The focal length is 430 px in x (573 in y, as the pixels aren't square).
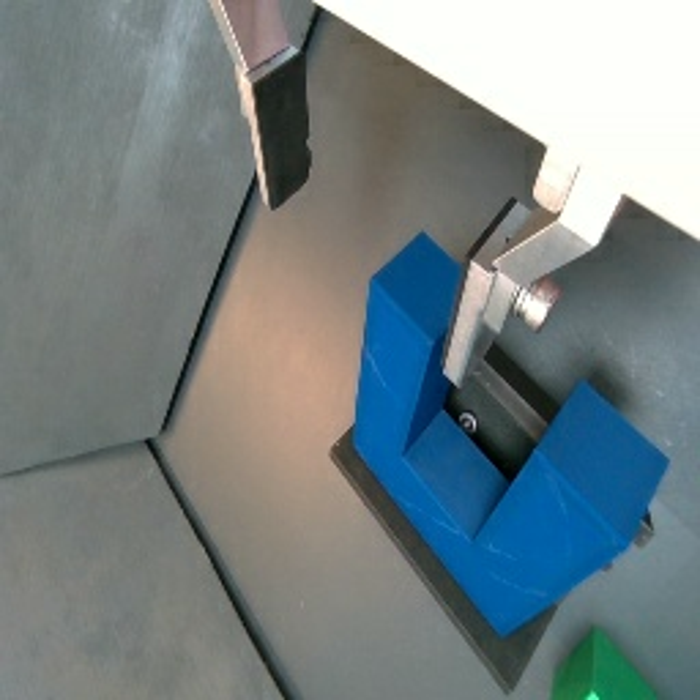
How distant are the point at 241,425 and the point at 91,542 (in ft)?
0.483

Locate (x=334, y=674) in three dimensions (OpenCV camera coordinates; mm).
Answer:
(-5, 162, 281)

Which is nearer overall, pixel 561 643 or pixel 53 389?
pixel 561 643

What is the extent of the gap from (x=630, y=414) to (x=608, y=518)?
0.307ft

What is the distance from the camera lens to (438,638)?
9.55 inches

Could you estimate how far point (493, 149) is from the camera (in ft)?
0.726

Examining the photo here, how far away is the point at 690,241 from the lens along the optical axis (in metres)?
0.180

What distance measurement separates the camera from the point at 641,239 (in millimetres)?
189

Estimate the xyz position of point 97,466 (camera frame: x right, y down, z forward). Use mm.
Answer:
(-213, 76, 368)

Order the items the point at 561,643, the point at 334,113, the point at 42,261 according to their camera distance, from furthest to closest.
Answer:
the point at 42,261 > the point at 334,113 > the point at 561,643

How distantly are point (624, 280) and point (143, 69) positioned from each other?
0.954ft

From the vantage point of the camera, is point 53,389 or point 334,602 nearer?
point 334,602

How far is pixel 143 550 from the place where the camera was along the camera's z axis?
0.338m

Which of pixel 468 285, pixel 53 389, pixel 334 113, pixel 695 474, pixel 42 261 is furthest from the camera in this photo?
pixel 53 389

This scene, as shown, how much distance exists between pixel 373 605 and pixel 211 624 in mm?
131

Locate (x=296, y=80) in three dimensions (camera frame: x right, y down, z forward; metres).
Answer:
(-0.014, -0.063, 0.133)

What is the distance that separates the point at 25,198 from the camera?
291 mm

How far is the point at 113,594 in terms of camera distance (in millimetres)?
324

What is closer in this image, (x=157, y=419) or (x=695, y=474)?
(x=695, y=474)

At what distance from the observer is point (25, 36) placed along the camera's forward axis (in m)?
0.261

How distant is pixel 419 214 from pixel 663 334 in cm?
12.5

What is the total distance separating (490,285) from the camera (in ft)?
0.362

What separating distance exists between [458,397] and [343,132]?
0.143m
